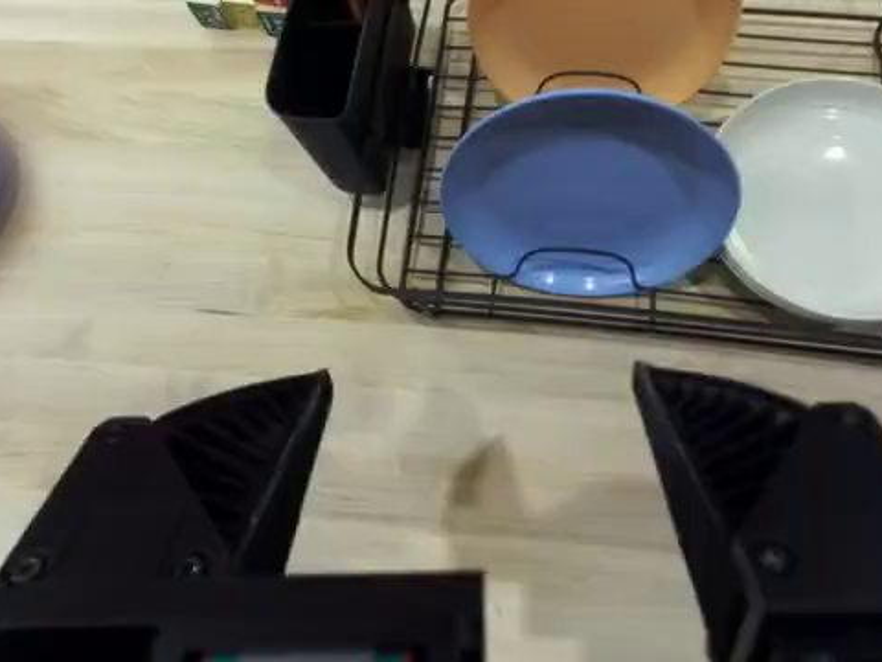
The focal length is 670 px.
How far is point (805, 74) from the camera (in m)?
0.526
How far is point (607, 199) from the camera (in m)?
0.417
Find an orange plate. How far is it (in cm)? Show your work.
Pixel: (645, 39)
Endpoints: (476, 51), (726, 51)
Apparent size = 726 - 476 = 250 px
Real size ≈ 16.9 cm
Distance = focal length * real size / apparent size = 670 * 16.9 / 250 = 45.3 cm
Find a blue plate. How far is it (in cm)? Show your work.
Pixel: (588, 186)
Endpoints: (441, 193), (739, 193)
Apparent size = 739 - 441 = 298 px
Real size ≈ 17.2 cm
Distance = focal length * real size / apparent size = 670 * 17.2 / 298 = 38.7 cm
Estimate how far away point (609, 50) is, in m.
0.475
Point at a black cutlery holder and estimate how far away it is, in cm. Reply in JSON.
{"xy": [357, 92], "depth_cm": 39.7}
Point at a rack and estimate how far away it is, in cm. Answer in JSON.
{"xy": [798, 45], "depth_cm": 53.5}
